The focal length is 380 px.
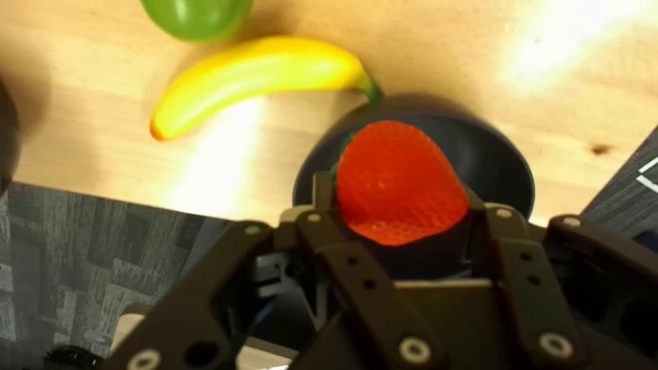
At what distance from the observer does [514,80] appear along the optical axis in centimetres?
29.1

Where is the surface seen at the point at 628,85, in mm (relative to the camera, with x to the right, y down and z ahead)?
(226, -77, 286)

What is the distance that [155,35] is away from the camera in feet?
0.933

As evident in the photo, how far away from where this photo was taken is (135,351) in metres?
0.073

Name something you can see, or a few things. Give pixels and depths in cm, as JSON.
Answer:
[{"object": "strawberry", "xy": [399, 180], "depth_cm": 13.6}]

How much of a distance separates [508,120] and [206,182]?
0.283 meters

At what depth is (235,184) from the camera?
372 millimetres

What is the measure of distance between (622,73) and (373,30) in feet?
0.616

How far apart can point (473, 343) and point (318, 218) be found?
2.36 inches

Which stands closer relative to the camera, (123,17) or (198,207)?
(123,17)

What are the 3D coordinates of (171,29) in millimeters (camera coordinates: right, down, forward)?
(-94, -94, 225)

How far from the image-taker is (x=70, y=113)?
33.7 cm

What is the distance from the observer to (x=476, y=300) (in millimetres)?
89

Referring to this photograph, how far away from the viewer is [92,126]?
343 millimetres

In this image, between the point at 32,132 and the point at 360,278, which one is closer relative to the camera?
the point at 360,278

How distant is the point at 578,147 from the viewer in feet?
1.059

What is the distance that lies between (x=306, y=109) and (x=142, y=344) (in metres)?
0.259

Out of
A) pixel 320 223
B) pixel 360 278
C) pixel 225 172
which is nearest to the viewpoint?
pixel 360 278
